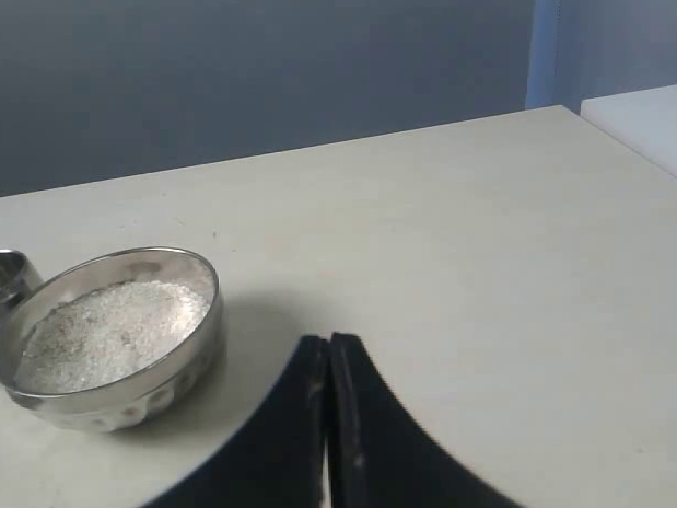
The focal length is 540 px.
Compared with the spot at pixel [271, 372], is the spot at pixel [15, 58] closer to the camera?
no
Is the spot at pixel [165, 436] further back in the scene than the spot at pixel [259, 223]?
no
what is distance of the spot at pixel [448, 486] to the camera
6.6 cm
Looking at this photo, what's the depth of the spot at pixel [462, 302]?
41.3 cm
